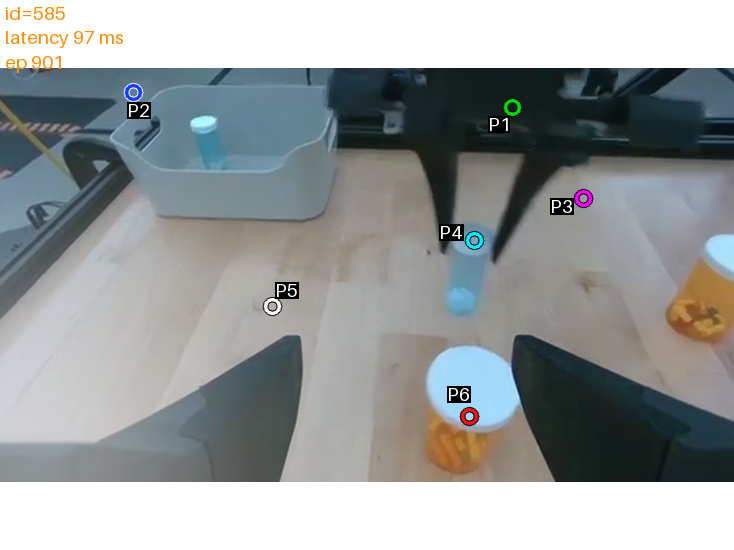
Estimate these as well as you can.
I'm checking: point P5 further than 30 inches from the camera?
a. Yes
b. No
b.
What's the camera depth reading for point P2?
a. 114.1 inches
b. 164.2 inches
a.
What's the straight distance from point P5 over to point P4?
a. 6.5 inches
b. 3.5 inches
a.
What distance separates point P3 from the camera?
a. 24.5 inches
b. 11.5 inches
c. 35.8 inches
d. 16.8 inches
d.
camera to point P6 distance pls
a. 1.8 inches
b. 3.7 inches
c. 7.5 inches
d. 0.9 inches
c.
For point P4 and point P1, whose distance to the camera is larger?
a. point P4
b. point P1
a.
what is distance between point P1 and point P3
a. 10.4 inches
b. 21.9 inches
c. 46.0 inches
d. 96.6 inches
a.
